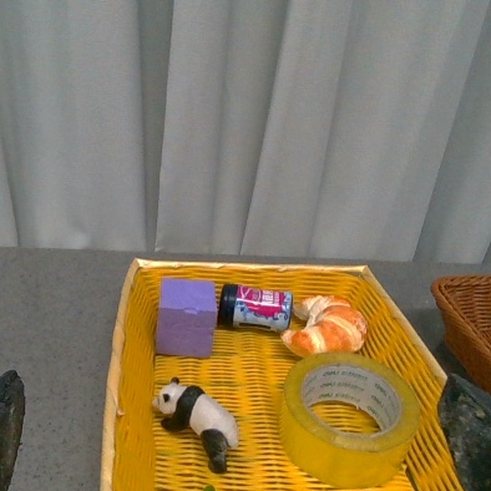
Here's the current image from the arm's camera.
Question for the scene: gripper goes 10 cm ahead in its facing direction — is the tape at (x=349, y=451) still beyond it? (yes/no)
Yes.
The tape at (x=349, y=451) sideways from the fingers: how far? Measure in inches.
4.6 to the right
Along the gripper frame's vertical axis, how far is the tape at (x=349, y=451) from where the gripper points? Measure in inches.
8.7 down
